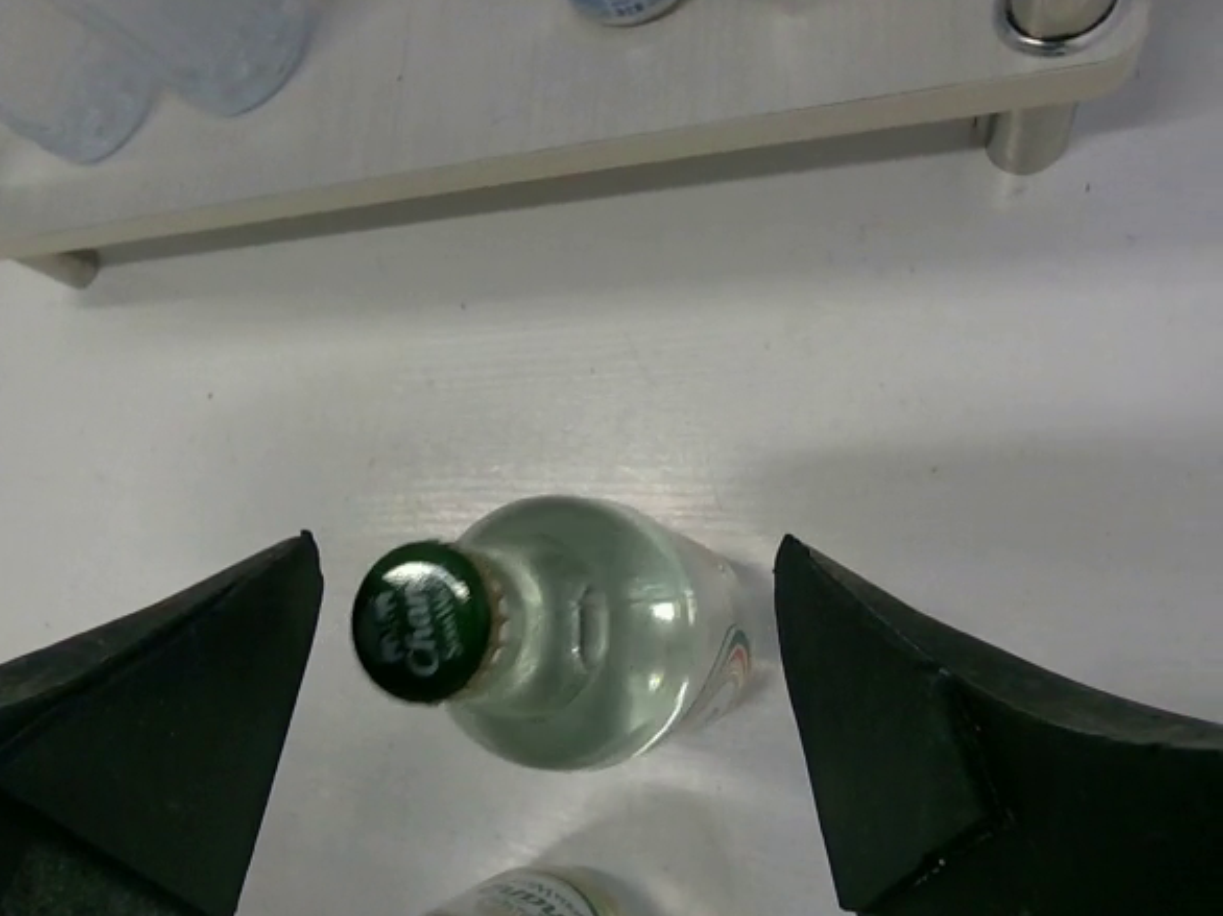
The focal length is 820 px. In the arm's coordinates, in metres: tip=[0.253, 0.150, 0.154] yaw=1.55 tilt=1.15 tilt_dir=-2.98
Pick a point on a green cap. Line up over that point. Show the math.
Green cap: at (422, 616)
Where the gripper would land: (542, 563)
Error right in the image ~ -0.012 m
Error up in the image ~ -0.010 m
Image right, in the arm's axes = (cos(yaw), sin(yaw)) = (cos(1.55), sin(1.55)) = (0.021, 1.000)
Image up, in the arm's axes = (-sin(yaw), cos(yaw)) = (-1.000, 0.021)
Move = error right * image right + error up * image up = -0.012 * (0.021, 1.000) + (-0.010) * (-1.000, 0.021) = (0.010, -0.012) m
New position = tip + move = (0.253, 0.150) + (0.010, -0.012) = (0.263, 0.138) m
Length of the move = sqrt(0.010**2 + (-0.012)**2) = 0.016 m
Already lined up (within 0.02 m)? 0.016 < 0.02, so yes
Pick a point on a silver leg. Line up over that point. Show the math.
Silver leg: at (1059, 5)
Where the gripper would land: (542, 563)
Error right in the image ~ 0.109 m
Error up in the image ~ 0.145 m
Image right, in the arm's axes = (cos(yaw), sin(yaw)) = (cos(1.55), sin(1.55)) = (0.021, 1.000)
Image up, in the arm's axes = (-sin(yaw), cos(yaw)) = (-1.000, 0.021)
Move = error right * image right + error up * image up = 0.109 * (0.021, 1.000) + 0.145 * (-1.000, 0.021) = (-0.143, 0.112) m
New position = tip + move = (0.253, 0.150) + (-0.143, 0.112) = (0.110, 0.262) m
Length of the move = sqrt((-0.143)**2 + 0.112**2) = 0.182 m
Already lined up (within 0.02 m)? 0.182 >= 0.02, so no
